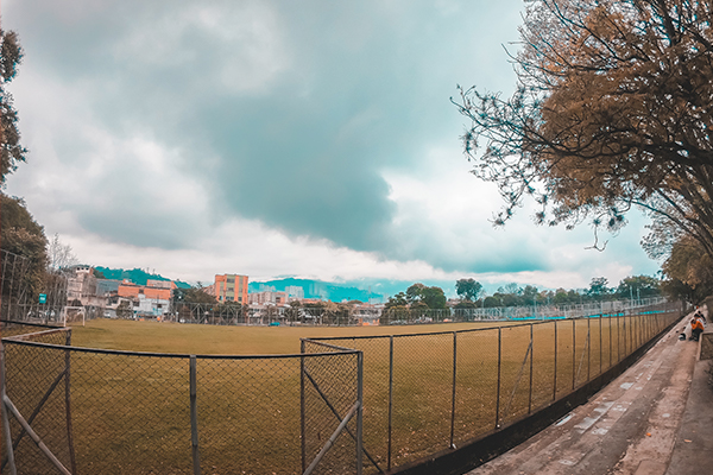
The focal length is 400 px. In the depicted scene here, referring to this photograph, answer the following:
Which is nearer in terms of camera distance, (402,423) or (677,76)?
(677,76)

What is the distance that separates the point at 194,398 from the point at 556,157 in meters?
6.58

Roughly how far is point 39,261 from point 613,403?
34145 mm

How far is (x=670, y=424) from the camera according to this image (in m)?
8.60

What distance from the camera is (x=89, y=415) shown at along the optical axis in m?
7.61

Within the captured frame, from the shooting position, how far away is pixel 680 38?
5133 mm

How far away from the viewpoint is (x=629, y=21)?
219 inches

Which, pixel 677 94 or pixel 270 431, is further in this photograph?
pixel 270 431

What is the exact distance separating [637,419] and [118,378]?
1261 cm

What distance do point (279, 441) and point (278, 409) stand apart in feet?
6.83

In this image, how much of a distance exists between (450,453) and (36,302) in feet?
117

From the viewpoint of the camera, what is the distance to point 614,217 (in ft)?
25.5

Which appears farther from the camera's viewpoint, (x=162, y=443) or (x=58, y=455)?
(x=162, y=443)

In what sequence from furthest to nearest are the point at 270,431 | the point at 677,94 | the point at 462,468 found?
the point at 270,431, the point at 462,468, the point at 677,94

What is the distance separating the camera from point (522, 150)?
21.8 feet

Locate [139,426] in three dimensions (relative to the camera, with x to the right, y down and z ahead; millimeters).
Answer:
(-4024, 3517, 7496)

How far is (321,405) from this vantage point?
5.26m

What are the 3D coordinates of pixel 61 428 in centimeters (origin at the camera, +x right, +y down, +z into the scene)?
(-358, 231, 490)

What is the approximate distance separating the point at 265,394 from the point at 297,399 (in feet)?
2.66

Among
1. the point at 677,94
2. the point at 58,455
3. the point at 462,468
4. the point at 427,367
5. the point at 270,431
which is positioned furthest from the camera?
the point at 427,367

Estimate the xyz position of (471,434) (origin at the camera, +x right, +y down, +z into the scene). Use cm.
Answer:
(217, 373, 766)

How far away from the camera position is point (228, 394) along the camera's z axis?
32.8 feet

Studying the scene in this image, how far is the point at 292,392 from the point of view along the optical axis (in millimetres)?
10844
